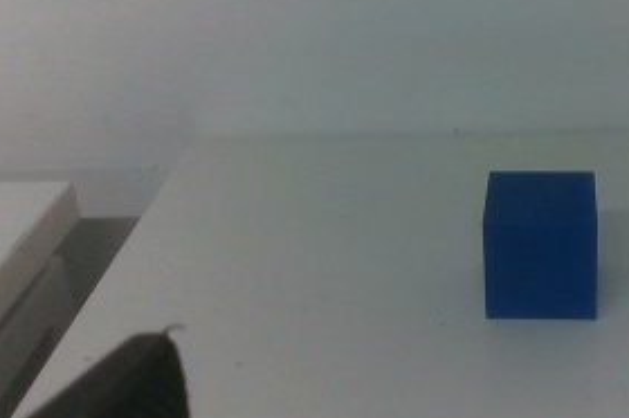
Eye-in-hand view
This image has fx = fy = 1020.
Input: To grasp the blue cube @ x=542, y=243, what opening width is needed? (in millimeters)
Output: It measures about 48 mm.
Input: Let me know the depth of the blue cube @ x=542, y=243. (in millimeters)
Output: I'd estimate 436 mm.
